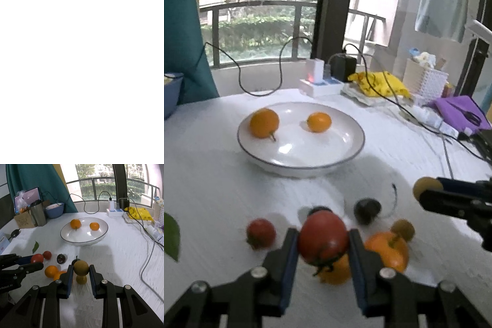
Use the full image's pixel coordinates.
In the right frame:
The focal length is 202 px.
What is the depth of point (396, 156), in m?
0.295
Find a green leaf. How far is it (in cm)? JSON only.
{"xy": [167, 234], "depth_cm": 15.7}
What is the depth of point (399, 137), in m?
0.340
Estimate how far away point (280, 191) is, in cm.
22.2
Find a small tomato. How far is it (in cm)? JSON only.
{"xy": [261, 233], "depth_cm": 15.9}
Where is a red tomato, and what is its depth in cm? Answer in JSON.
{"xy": [323, 241], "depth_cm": 10.4}
